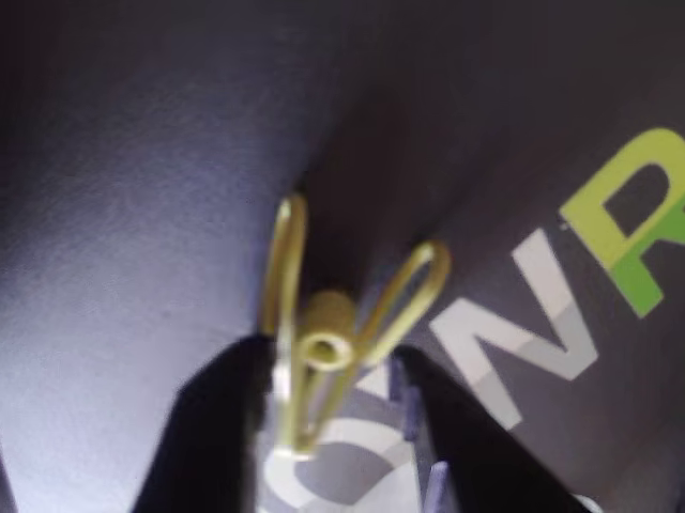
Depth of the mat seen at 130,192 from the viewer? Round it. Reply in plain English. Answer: Along the camera's viewing axis, the mat seen at 130,192 is 9cm out.
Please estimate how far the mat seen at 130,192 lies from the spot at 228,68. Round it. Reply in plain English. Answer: Going straight from the mat seen at 130,192 to the spot at 228,68 covers 4cm.
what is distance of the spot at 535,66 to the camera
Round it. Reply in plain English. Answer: In this image, the depth of the spot at 535,66 is roughly 8cm.
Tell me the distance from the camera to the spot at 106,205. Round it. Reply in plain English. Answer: The spot at 106,205 is at a depth of 9cm.
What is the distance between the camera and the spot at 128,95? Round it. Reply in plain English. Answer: Along the camera's viewing axis, the spot at 128,95 is 8cm out.
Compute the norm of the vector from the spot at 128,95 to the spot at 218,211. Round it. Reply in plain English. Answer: The distance from the spot at 128,95 to the spot at 218,211 is 3cm.
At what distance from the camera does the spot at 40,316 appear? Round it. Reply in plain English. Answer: The depth of the spot at 40,316 is 10cm.
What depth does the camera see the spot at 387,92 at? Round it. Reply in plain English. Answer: The spot at 387,92 has a depth from the camera of 8cm.
